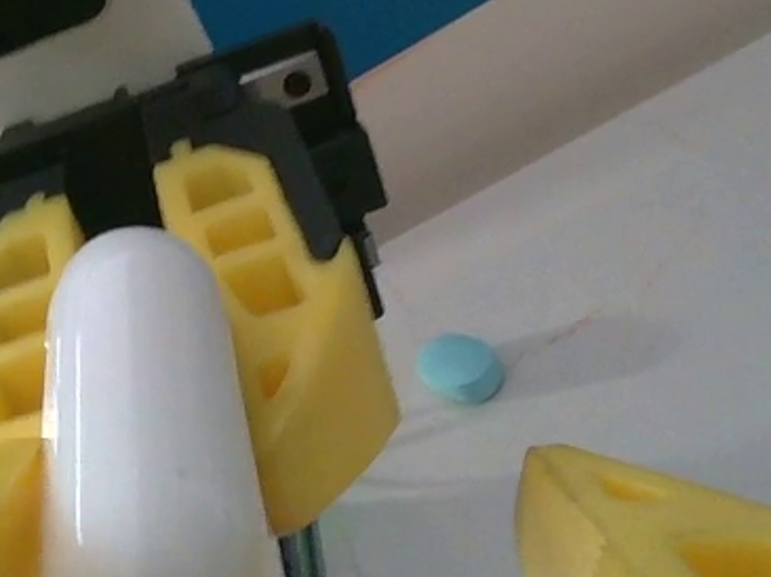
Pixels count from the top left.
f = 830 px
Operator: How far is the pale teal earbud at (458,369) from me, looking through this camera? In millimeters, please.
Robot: 551 mm from the camera.
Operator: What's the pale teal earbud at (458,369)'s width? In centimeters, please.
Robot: Somewhere near 5.9 cm.
